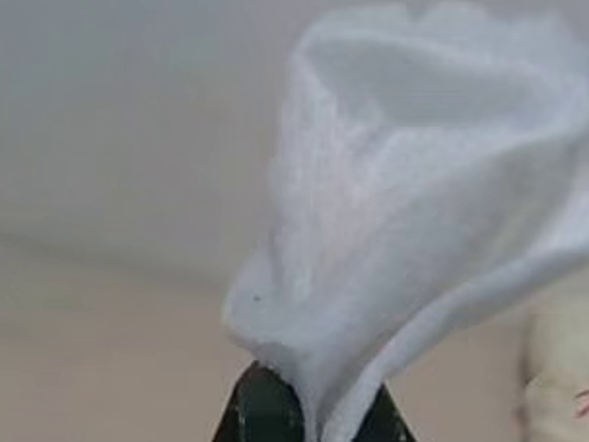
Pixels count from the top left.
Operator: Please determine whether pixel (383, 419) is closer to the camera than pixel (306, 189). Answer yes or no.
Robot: Yes
